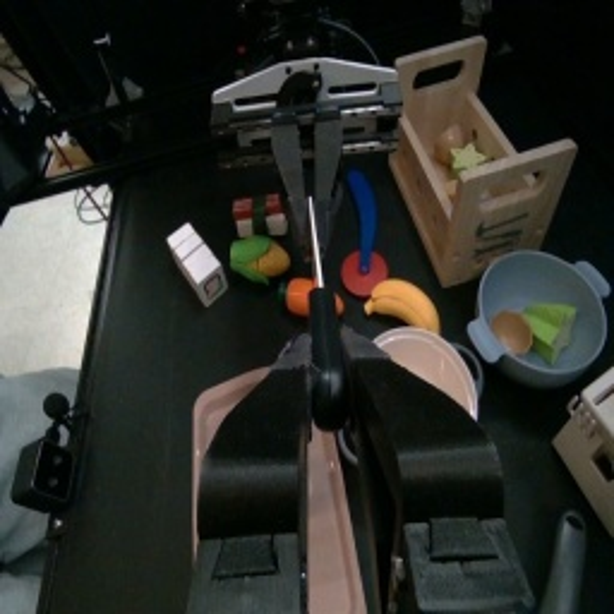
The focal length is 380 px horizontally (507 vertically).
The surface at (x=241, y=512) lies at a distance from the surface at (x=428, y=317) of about 38.9 cm.
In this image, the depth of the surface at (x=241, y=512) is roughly 7.2 cm.
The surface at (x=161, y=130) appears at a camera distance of 76.8 cm.
